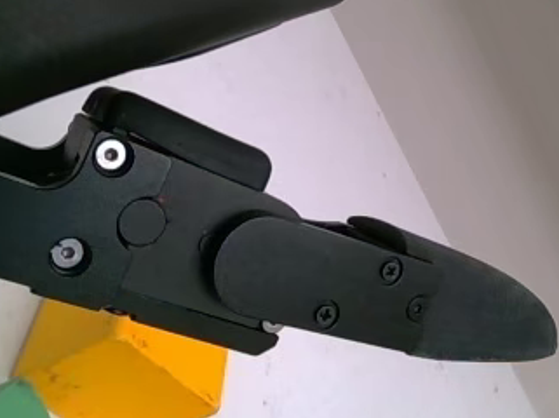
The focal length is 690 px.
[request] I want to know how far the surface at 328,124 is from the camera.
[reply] 52.4 cm, roughly.
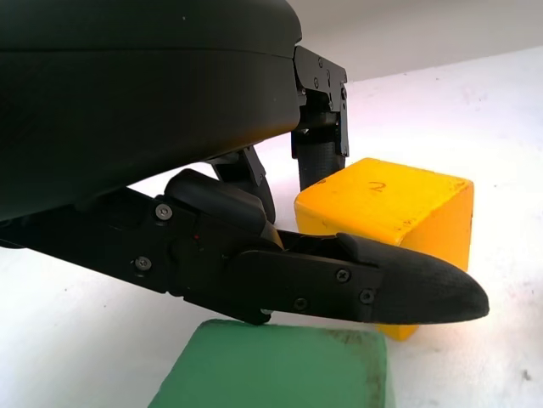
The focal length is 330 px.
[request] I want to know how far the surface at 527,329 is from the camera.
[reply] 12.4 cm, roughly.
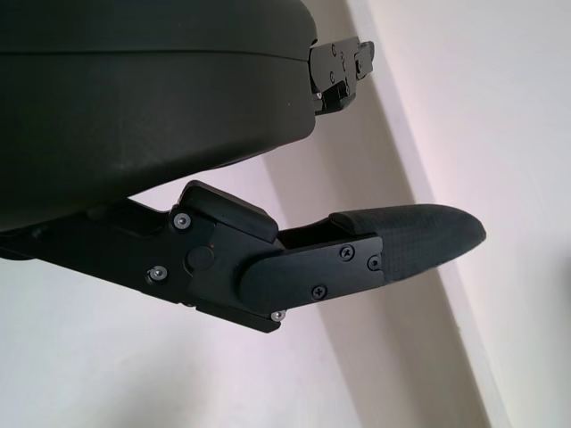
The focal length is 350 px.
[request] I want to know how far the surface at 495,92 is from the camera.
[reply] 49.2 cm, roughly.
